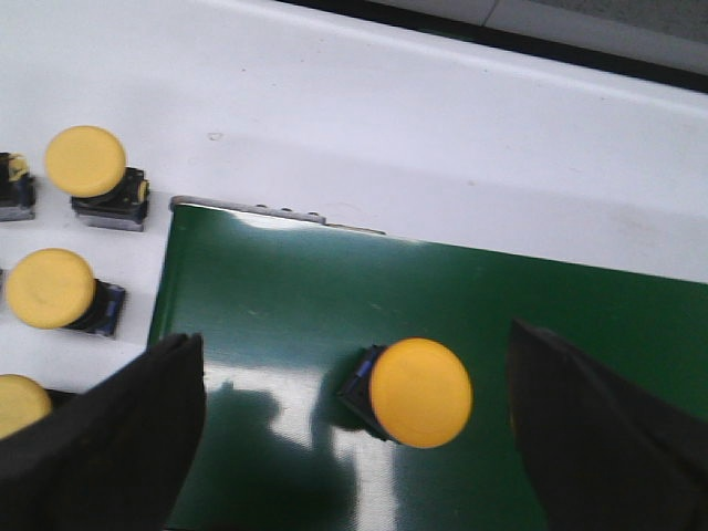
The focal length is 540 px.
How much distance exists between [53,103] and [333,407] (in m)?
0.27

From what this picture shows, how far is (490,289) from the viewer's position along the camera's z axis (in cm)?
29.3

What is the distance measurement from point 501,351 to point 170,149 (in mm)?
240

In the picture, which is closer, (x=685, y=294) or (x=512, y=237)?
(x=685, y=294)

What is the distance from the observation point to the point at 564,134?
1.357 feet

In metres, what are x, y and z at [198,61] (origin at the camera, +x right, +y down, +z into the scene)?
(-0.109, -0.125, 0.379)

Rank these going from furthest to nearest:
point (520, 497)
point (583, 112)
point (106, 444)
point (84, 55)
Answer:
point (583, 112)
point (84, 55)
point (520, 497)
point (106, 444)

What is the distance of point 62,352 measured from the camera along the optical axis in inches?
12.26

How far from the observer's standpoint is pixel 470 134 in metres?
0.40

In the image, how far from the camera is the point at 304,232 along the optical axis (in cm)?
28.4

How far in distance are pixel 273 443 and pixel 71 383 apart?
0.441ft

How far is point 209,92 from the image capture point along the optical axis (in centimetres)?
37.4

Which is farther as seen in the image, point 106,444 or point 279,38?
point 279,38

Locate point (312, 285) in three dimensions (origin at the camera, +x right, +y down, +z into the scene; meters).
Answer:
(-0.022, 0.023, 0.278)

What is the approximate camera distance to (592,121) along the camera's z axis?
0.42 meters

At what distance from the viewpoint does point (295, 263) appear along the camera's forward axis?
279 mm

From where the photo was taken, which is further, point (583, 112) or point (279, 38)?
point (583, 112)

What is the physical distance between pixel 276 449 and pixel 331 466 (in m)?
0.03

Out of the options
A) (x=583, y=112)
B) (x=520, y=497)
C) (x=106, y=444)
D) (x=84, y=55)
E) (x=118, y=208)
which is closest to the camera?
(x=106, y=444)

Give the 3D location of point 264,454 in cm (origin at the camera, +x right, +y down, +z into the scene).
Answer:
(-4.2, 9.8, 25.2)

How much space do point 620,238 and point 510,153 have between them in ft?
0.33

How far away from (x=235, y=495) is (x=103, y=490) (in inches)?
7.40

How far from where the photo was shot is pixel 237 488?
245 mm
